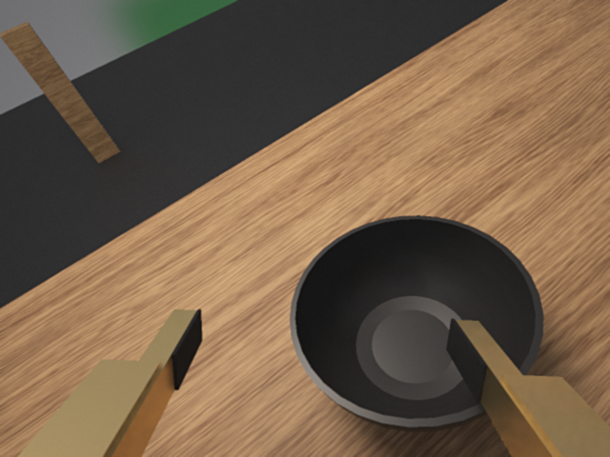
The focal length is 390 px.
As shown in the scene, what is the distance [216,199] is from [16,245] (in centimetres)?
194.8

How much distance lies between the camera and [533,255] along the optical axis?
0.24m

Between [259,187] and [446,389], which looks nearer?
[446,389]

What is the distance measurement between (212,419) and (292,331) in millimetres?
82

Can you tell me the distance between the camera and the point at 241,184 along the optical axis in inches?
15.34

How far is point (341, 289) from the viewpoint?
23.7 cm

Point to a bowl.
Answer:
(402, 316)

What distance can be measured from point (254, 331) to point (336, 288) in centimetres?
6.7

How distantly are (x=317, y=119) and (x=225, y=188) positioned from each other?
13.6 centimetres

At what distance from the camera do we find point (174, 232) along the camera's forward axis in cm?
36.3

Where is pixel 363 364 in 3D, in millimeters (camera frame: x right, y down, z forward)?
(33, 77, 218)

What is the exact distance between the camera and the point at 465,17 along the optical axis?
7.455 ft

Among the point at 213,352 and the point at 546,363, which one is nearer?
the point at 546,363

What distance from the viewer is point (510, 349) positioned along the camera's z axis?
0.18 meters

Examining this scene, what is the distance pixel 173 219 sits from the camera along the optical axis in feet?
1.24

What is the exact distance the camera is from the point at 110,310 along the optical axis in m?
0.31

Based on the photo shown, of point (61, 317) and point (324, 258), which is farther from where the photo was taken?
point (61, 317)

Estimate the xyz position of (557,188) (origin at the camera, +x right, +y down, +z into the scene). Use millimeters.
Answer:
(179, -28, 275)
